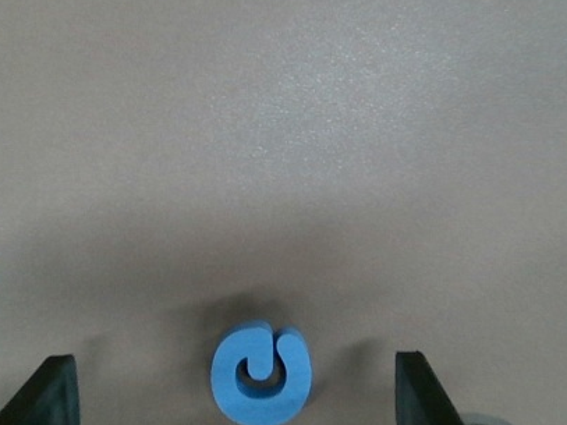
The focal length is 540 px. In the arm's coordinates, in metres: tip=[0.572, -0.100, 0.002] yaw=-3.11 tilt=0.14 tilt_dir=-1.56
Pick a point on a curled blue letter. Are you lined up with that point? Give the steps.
Curled blue letter: pixel (257, 407)
Spot straight below the gripper: (238, 361)
Error right in the image ≈ 0.006 m
Error up in the image ≈ -0.012 m
Image right, in the arm's axes = (cos(yaw), sin(yaw)) = (cos(-3.11), sin(-3.11)) = (-1.000, -0.032)
Image up, in the arm's axes = (-sin(yaw), cos(yaw)) = (0.032, -1.000)
Move = error right × image right + error up × image up = 0.006 × (-1.000, -0.032) + (-0.012) × (0.032, -1.000) = (-0.006, 0.012) m
New position = tip + move = (0.572, -0.100) + (-0.006, 0.012) = (0.566, -0.088) m
Distance to move = √((-0.006)² + 0.012²) = 0.013 m
Lined up (within 0.02 m)? 0.013 < 0.02, so yes
